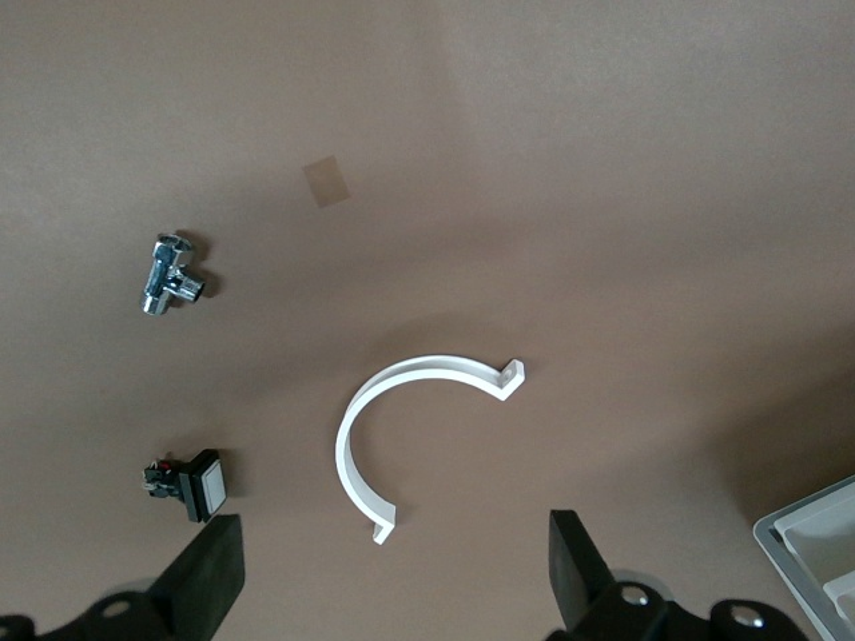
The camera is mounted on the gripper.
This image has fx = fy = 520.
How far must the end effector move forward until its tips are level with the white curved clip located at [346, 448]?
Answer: Approximately 24.9 centimeters
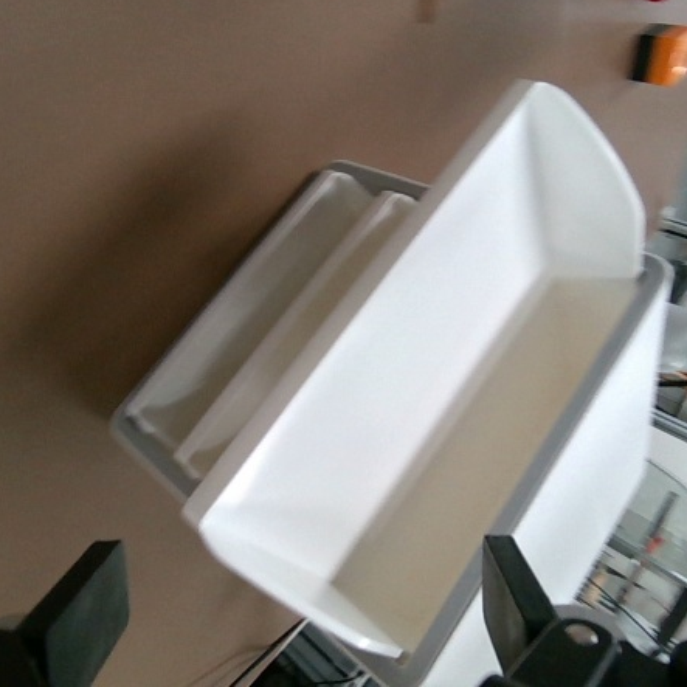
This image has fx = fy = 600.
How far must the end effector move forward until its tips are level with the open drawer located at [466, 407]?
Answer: Approximately 21.6 centimeters
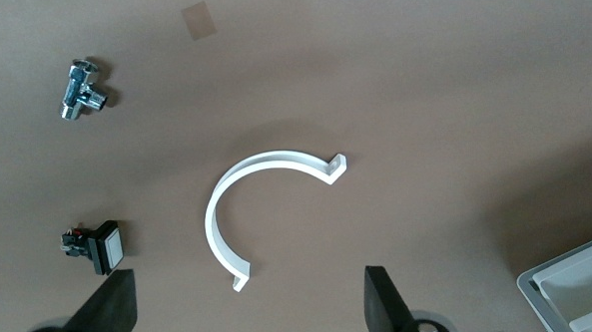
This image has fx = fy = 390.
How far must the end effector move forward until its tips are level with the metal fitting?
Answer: Approximately 20.2 centimeters
